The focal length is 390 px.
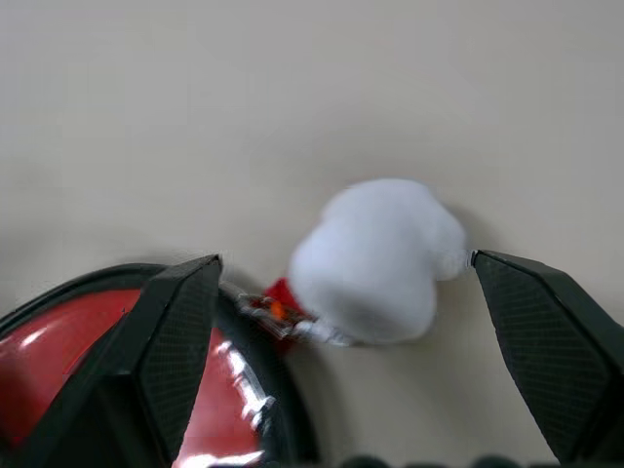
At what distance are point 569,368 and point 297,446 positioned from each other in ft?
0.318

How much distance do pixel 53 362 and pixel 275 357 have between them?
4.32 inches

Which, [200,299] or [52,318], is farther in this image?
[52,318]

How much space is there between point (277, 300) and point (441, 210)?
0.237ft

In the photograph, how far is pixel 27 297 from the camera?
200mm

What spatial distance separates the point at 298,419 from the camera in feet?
0.447

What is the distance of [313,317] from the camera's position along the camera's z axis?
14.9 centimetres

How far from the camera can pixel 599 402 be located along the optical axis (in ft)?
0.200

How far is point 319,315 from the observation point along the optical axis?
146mm

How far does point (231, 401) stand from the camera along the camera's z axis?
14.7 centimetres

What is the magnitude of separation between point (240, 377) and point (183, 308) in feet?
0.265

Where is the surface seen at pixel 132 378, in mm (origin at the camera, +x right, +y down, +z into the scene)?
(-27, 22, 58)

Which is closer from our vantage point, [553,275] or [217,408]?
[553,275]

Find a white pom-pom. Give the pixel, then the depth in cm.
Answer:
(375, 260), 12.7 cm

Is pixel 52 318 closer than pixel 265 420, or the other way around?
pixel 265 420

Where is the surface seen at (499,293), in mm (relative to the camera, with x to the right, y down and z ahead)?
(47, 15, 92)

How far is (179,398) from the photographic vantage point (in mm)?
73

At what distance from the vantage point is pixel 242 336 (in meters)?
0.148
